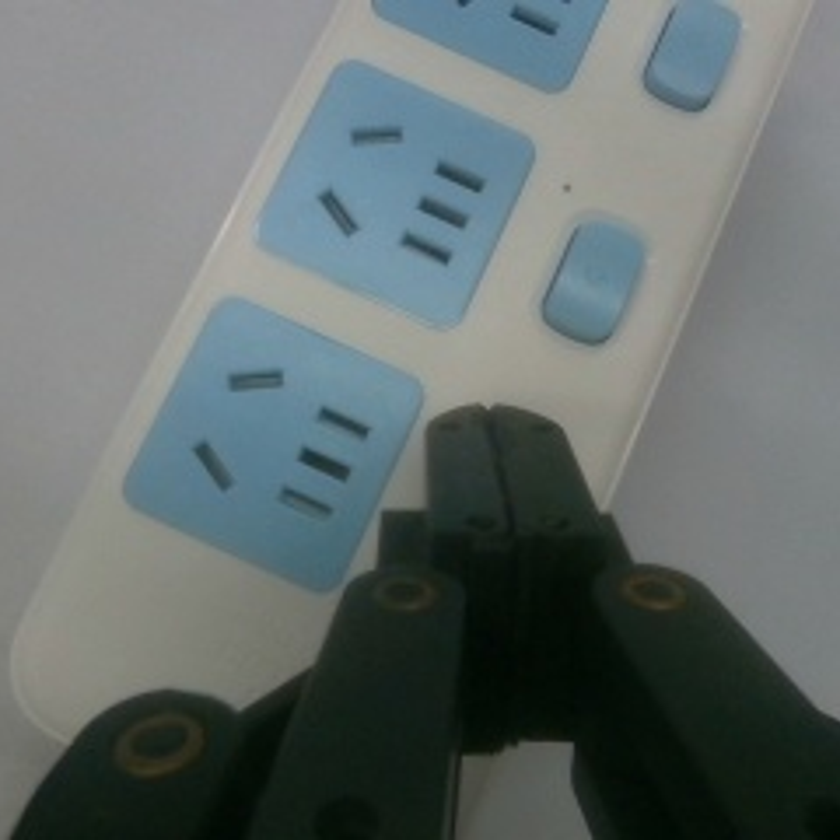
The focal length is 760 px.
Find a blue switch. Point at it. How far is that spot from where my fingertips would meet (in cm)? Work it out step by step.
Where the fingertips would meet: pixel (478, 463), depth ≈ 11.2 cm
Blue switch: pixel (589, 278), depth ≈ 10.9 cm
Forward = object depth - fingertip depth = 10.9 - 11.2 = -0.3 cm
Right of the fingertips ≈ 1.6 cm
Down from the fingertips ≈ -2.7 cm
Total distance = sqrt(forward^2 + right^2 + down^2) = sqrt((-0.3)^2 + 1.6^2 + (-2.7)^2) = 3.2 cm
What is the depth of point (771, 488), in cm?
14.8
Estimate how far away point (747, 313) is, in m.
0.152
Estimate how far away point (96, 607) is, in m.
0.107
